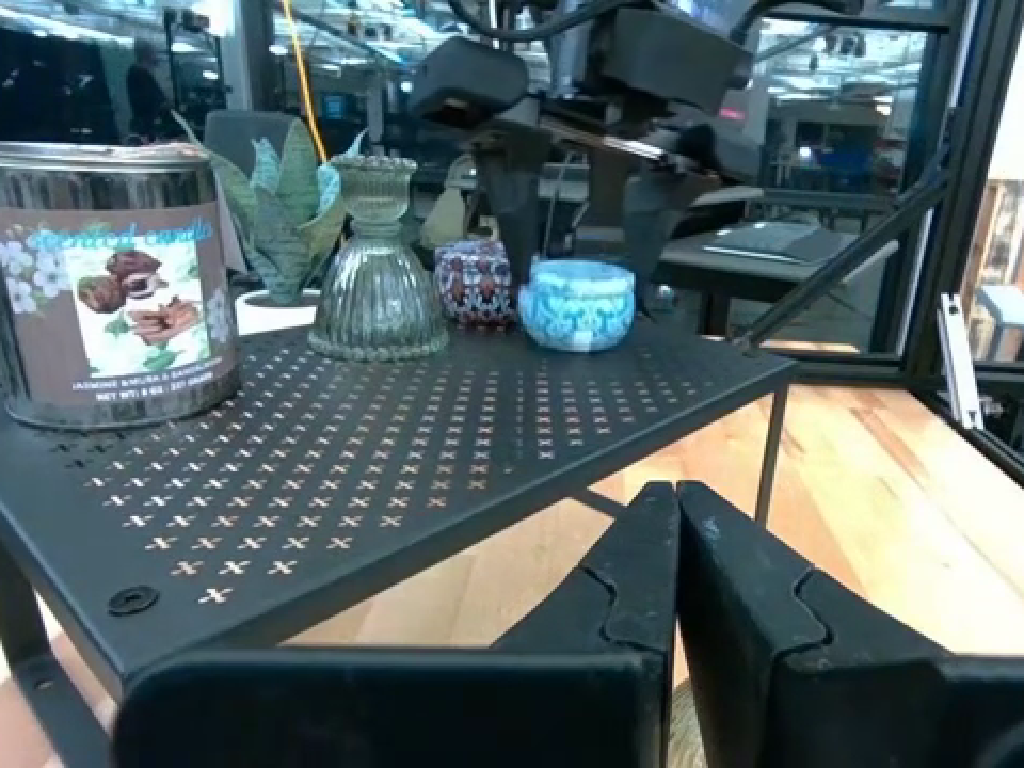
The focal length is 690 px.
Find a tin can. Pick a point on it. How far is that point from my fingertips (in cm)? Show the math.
Where the fingertips would meet: pixel (669, 512), depth ≈ 11.0 cm
Tin can: pixel (88, 267), depth ≈ 22.1 cm
Ahead = object depth - fingertip depth = 22.1 - 11.0 = 11.1 cm
Right of the fingertips ≈ -17.7 cm
Down from the fingertips ≈ -5.9 cm
Straight-line distance = √(ahead² + right² + down²) = √(11.1² + (-17.7)² + (-5.9)²) = 21.7 cm
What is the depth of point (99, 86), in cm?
261.9
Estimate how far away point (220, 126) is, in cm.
252.1
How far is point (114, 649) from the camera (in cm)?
14.3
